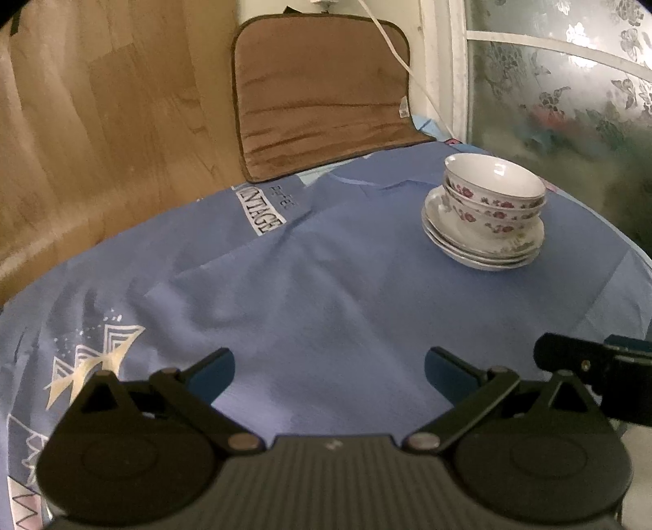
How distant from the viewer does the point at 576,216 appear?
0.945ft

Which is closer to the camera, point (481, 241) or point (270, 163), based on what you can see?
point (481, 241)

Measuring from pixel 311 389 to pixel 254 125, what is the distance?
1.508 feet

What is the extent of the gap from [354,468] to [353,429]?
122 mm

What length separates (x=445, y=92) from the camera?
0.569m

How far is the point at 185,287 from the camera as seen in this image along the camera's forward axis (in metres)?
0.258

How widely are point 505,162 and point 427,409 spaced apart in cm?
22.7

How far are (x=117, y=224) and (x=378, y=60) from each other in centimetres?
58.6

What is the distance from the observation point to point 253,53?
389 mm

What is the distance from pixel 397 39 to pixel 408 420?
664 millimetres

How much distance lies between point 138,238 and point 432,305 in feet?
1.278

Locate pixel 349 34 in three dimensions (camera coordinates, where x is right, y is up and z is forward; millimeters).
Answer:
(26, 454, 429)

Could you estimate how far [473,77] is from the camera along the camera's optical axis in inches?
20.01

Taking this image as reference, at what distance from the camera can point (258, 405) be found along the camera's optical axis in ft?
0.572

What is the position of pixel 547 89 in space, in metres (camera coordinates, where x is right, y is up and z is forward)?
(0.389, 0.346, 0.369)

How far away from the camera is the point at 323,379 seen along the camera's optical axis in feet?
0.612

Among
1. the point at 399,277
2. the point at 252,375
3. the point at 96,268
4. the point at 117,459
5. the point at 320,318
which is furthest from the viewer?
the point at 96,268

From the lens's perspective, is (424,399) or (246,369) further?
(246,369)

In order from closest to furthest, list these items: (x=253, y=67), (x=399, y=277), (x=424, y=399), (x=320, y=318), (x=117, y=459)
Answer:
(x=117, y=459)
(x=424, y=399)
(x=320, y=318)
(x=399, y=277)
(x=253, y=67)

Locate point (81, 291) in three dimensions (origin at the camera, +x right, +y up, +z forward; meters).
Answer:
(-0.322, -0.017, 0.282)

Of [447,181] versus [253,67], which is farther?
[253,67]

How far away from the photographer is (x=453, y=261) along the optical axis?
10.05 inches

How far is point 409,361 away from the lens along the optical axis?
19.1 centimetres
